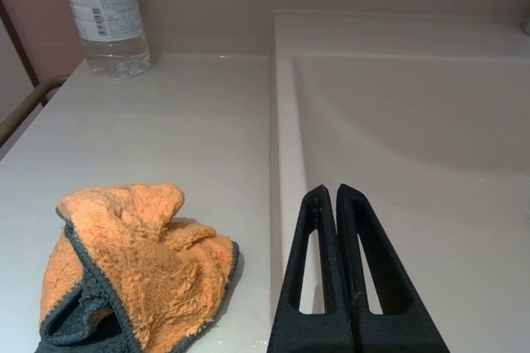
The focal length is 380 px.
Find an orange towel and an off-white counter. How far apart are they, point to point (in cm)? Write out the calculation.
Orange towel: pixel (138, 269), depth ≈ 17.4 cm
Off-white counter: pixel (168, 133), depth ≈ 35.8 cm
Offset in the image plane ≈ 11.3 cm
Depth offset = 35.8 - 17.4 = 18.4 cm
Total distance = √(offset in the image plane² + depth offset²) = √(11.3² + 18.4²) = 21.6 cm
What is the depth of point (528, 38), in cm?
38.4
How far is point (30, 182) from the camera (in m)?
0.296
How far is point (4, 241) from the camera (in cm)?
24.9
